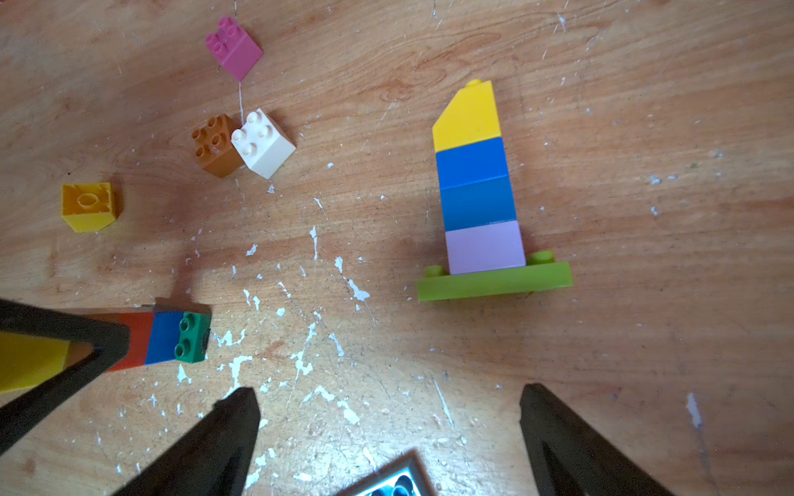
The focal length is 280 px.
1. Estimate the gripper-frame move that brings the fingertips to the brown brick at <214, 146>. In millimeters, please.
129 millimeters left; 55 millimeters up; 148 millimeters forward
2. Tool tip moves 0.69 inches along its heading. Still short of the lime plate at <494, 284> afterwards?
yep
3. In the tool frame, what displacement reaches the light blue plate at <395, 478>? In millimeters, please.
3 millimeters right; 74 millimeters down; 13 millimeters forward
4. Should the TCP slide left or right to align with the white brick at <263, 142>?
left
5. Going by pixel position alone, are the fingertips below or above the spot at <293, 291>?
below
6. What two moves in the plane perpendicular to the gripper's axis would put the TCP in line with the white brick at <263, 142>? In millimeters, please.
89 millimeters left; 59 millimeters up
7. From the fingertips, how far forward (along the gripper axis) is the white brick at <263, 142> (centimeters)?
approximately 14.0 centimeters
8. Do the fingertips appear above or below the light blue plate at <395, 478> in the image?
above
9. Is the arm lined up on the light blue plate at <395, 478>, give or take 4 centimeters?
nope
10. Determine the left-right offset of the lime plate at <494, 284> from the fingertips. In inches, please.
1.8 inches right
